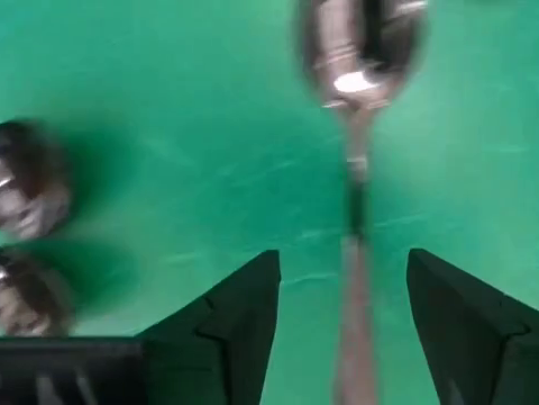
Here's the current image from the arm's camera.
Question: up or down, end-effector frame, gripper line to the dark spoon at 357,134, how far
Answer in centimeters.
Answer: Up by 3 cm

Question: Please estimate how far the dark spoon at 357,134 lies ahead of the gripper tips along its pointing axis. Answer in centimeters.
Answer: 4 cm

